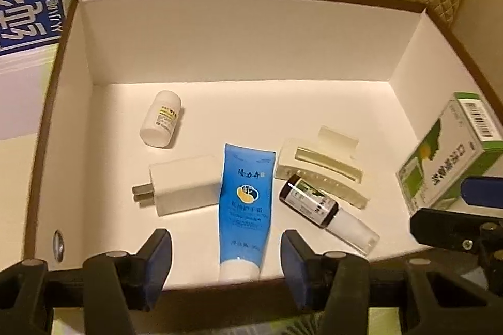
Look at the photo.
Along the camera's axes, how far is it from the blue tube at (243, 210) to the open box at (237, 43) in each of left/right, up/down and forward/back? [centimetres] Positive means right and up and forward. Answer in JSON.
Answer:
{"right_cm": -0.4, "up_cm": 14.8, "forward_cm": 5.6}
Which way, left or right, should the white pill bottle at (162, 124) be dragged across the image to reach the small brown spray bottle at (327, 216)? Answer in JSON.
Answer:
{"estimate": "right"}
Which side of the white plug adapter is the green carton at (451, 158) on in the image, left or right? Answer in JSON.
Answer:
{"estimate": "right"}
